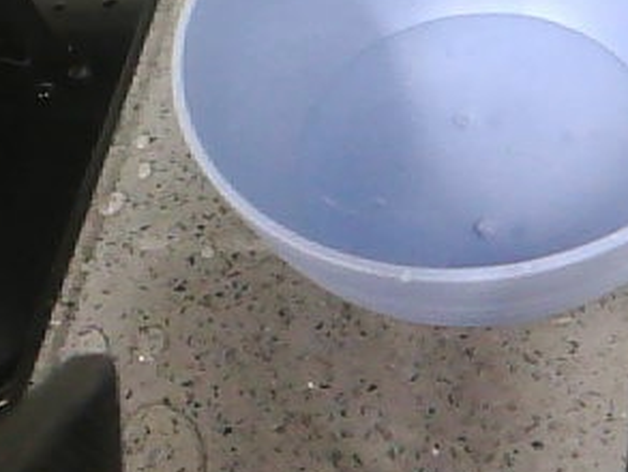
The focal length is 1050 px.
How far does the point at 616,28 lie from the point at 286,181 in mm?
110

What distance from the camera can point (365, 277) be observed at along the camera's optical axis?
8.94 inches

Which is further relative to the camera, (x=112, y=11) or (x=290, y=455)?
(x=112, y=11)

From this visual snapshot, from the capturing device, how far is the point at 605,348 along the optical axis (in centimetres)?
28.2

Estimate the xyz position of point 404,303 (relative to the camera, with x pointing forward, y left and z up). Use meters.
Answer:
(0.237, -0.020, -0.015)

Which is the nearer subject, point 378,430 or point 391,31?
point 378,430

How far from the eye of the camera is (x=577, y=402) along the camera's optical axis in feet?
0.905

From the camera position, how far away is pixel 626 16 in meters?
0.303

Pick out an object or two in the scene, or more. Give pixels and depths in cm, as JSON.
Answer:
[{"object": "blue bowl", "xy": [474, 74], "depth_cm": 32.3}]

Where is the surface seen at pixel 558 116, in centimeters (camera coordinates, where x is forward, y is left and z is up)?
(30.9, -7.3, 3.6)

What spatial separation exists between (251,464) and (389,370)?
1.72 inches

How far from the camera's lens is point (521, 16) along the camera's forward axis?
32.6cm

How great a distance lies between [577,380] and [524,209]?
0.051 m

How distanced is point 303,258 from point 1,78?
18.6 centimetres

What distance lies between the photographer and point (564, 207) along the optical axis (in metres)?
0.295

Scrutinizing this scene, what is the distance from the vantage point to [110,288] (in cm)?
32.4

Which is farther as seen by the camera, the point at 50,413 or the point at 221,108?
the point at 221,108

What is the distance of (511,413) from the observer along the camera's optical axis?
27.8 cm
